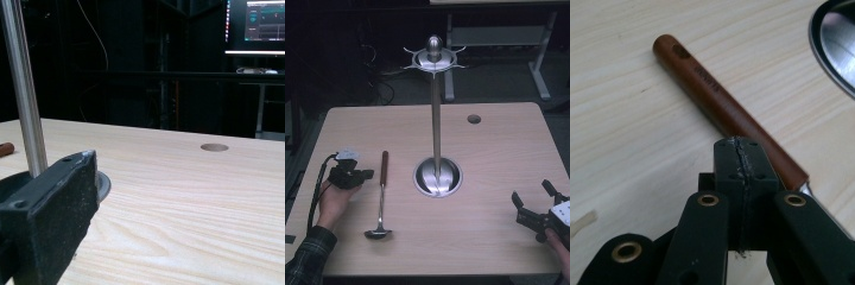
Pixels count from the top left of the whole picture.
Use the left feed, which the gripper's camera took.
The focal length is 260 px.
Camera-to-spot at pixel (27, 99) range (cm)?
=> 26.6
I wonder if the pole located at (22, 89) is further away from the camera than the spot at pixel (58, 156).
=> No
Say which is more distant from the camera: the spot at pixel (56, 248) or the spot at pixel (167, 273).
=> spot at pixel (167, 273)
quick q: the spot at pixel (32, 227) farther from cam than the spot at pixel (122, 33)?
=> No
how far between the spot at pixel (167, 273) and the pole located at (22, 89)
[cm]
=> 20.8
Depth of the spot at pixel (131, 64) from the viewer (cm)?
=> 122.6
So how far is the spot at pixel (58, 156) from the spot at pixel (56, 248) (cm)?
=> 38.9
